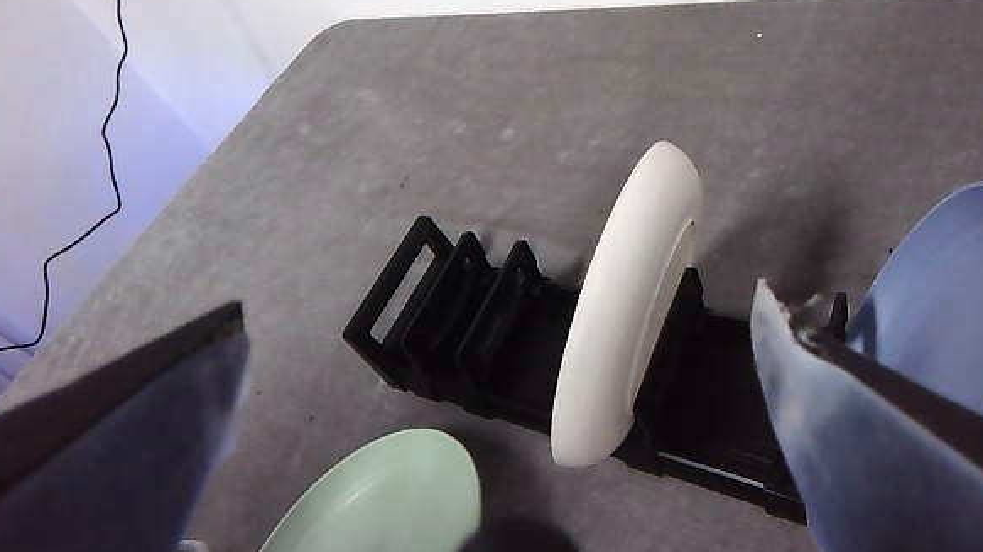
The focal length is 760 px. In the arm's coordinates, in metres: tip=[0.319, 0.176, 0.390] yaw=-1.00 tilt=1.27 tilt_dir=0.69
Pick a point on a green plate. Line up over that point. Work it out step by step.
Green plate: pixel (375, 517)
Spot straight below the gripper: below the picture
Offset right in the picture ~ 0.005 m
Offset up in the picture ~ -0.057 m (as if seen from straight overhead; perspective puts the point's pixel above the landing spot)
Picture right, in the arm's axes = (cos(yaw), sin(yaw)) = (cos(-1.00), sin(-1.00)) = (0.540, -0.841)
Picture up, in the arm's axes = (-sin(yaw), cos(yaw)) = (0.841, 0.540)
Move = offset right * picture right + offset up * picture up = 0.005 * (0.540, -0.841) + (-0.057) * (0.841, 0.540) = (-0.045, -0.035) m
Target = tip + move = (0.319, 0.176) + (-0.045, -0.035) = (0.274, 0.141) m
Length of the move = sqrt((-0.045)**2 + (-0.035)**2) = 0.057 m
Already lined up (within 0.02 m)? 0.057 >= 0.02, so no
